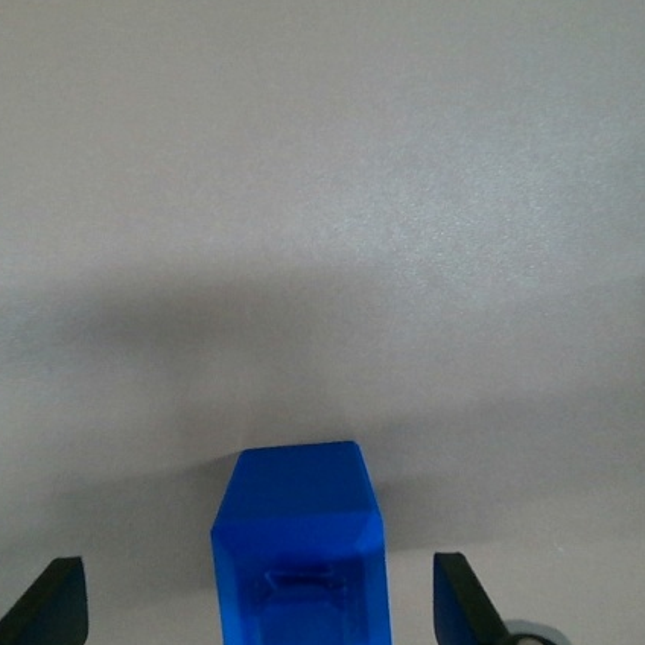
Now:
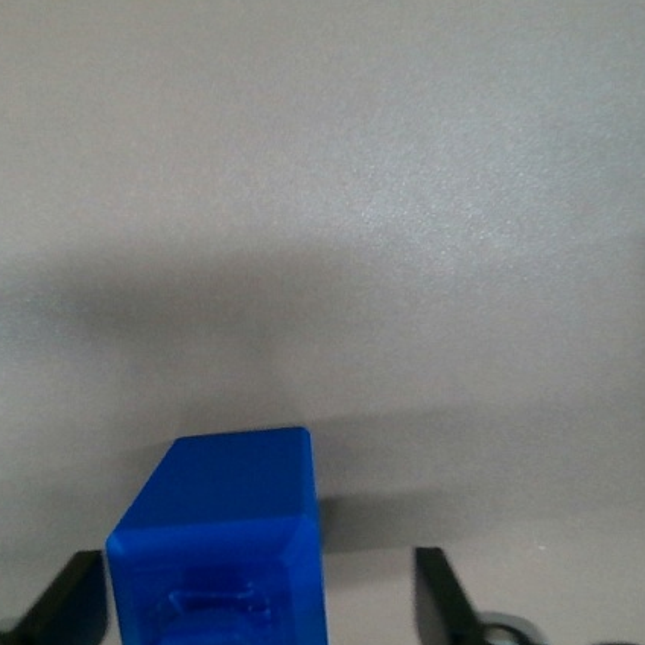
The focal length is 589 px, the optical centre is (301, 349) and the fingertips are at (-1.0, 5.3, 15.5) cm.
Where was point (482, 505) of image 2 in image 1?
[509, 511]
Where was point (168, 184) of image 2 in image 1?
[200, 206]
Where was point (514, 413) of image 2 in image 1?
[537, 429]
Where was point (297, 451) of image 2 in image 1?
[353, 460]
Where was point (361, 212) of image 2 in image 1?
[391, 242]
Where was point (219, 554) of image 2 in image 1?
[303, 541]
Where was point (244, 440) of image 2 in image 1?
[302, 449]
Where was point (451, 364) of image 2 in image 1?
[480, 386]
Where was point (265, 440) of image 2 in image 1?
[323, 451]
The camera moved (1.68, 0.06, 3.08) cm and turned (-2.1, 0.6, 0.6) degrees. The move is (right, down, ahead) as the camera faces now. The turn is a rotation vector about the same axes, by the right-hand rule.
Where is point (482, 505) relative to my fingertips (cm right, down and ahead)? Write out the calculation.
In image 1: (509, 511)
Lens distortion: small
Corrected for the turn = (509, 511) rotated by (2.1, -0.6, -0.6) degrees = (502, 485)
Parallax in x = 502 - 482 = 20 px
Pixels from centre = 502 - 301 = 201 px
Depth = (focal length × move right - pixels from centre × move ahead) / parallax = (589 × 1.68 - 201 × 3.08) / 20 = (989.52 - 619.08) / 20 = 370.44 / 20 = 18.5 cm
Right of the camera = (x - centre x) × depth / focal length = (482 - 301) × 18.5 / 589 = 5.7 cm
Down from the camera = (y - centre y) × depth / focal length = (505 - 349) × 18.5 / 589 = 4.9 cm
From the fingertips = (right, down, depth) - fingertips = (5.7, 4.9, 18.5) - (-1.0, 5.3, 15.5) = (6.7, -0.4, 3.0) cm
Between the fingers? no
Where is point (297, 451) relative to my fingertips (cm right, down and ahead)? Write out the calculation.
In image 1: (353, 460)
Lens distortion: small
Corrected for the turn = (353, 460) rotated by (2.1, -0.6, -0.6) degrees = (348, 437)
Parallax in x = 348 - 297 = 51 px
Pixels from centre = 348 - 301 = 47 px
Depth = (focal length × move right - pixels from centre × move ahead) / parallax = (589 × 1.68 - 47 × 3.08) / 51 = (989.52 - 144.76) / 51 = 844.76 / 51 = 16.6 cm
Right of the camera = (x - centre x) × depth / focal length = (297 - 301) × 16.6 / 589 = -0.1 cm
Down from the camera = (y - centre y) × depth / focal length = (451 - 349) × 16.6 / 589 = 2.9 cm
From the fingertips = (right, down, depth) - fingertips = (-0.1, 2.9, 16.6) - (-1.0, 5.3, 15.5) = (0.9, -2.4, 1.1) cm
Between the fingers? no
